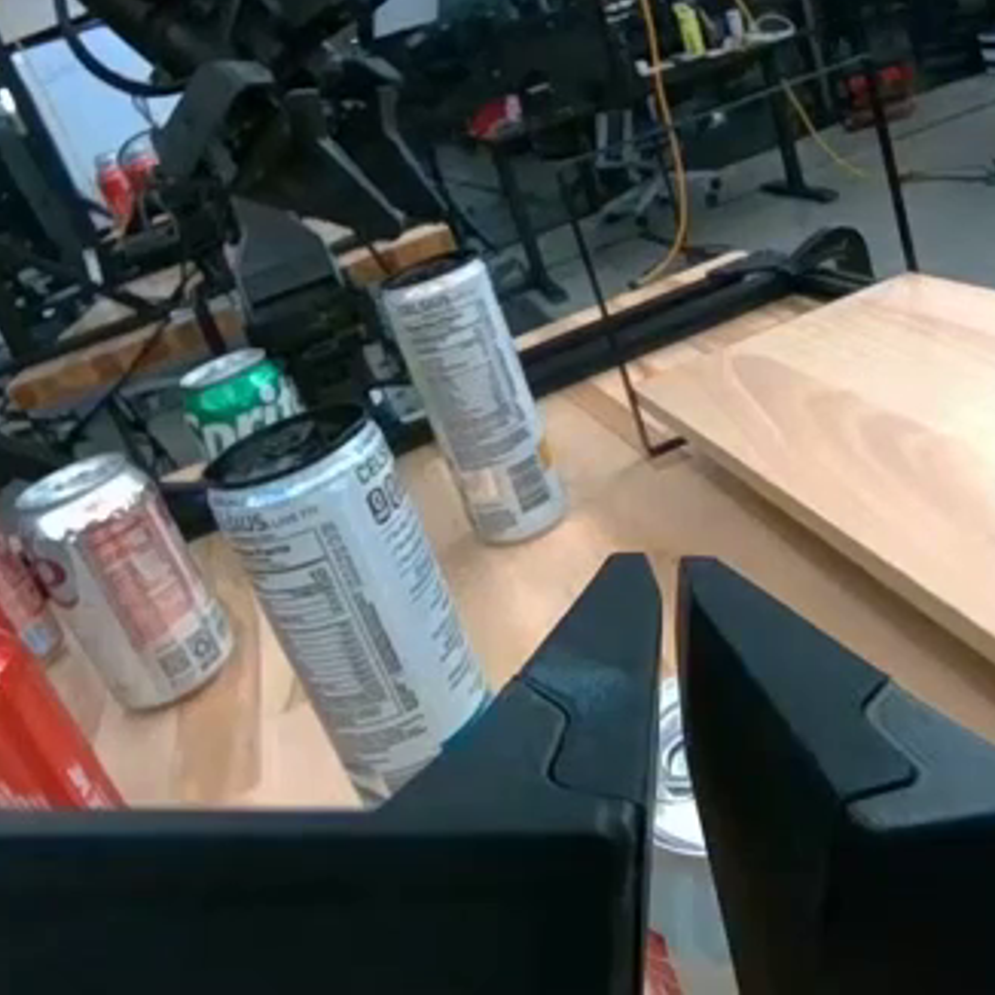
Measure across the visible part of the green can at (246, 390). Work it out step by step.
Actual size ≈ 6.6 cm
Edge pixels: (190, 420), (279, 373)
Apparent size = √((279 - 190)² + (420 - 373)²) = 101 px
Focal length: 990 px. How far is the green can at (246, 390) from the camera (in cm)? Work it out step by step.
Depth = focal length × actual size / apparent size = 990 × 6.6 / 101 = 64.7 cm
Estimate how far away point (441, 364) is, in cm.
53.0
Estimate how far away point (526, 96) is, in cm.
356.2
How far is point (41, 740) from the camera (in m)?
0.366
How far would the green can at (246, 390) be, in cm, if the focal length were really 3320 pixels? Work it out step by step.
Depth = focal length × actual size / apparent size = 3320 × 6.6 / 101 = 217.0 cm
